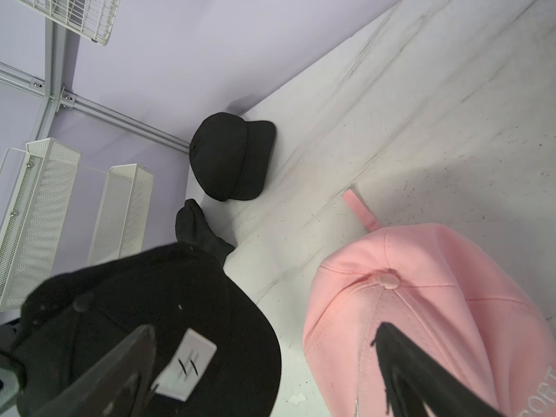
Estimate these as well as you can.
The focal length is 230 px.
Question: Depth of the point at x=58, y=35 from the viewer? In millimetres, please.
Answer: 429 millimetres.

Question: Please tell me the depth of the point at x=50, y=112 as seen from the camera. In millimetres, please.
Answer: 574 millimetres.

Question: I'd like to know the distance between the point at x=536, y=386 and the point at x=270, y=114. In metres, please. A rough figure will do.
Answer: 0.52 metres.

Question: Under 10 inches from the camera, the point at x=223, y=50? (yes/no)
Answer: No.

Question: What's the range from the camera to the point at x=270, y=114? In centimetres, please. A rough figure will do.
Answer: 54 centimetres.

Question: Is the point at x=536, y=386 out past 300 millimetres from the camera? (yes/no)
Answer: No.

